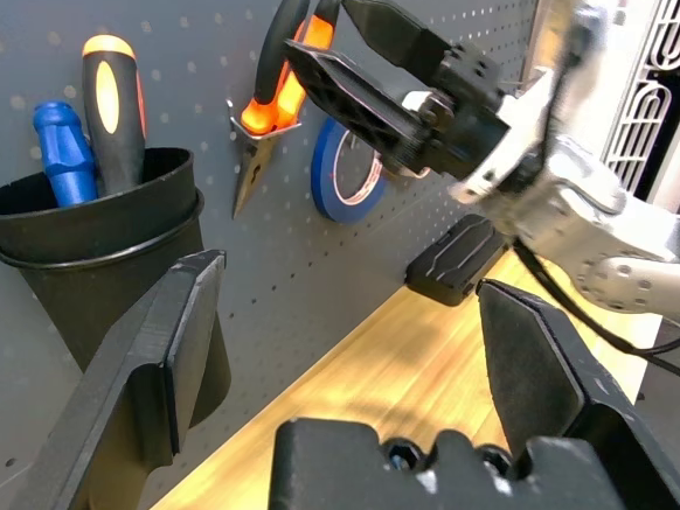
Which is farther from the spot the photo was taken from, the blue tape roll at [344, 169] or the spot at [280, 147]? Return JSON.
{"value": "blue tape roll at [344, 169]"}
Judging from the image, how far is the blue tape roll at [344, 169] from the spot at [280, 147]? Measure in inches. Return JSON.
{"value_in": 3.1}
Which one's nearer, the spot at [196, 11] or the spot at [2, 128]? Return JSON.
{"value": "spot at [2, 128]"}
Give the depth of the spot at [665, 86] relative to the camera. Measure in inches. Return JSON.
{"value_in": 33.1}
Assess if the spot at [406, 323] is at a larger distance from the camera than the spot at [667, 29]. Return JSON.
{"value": false}
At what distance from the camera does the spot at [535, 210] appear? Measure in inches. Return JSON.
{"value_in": 11.2}
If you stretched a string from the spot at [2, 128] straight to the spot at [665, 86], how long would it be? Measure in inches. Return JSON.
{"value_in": 39.3}
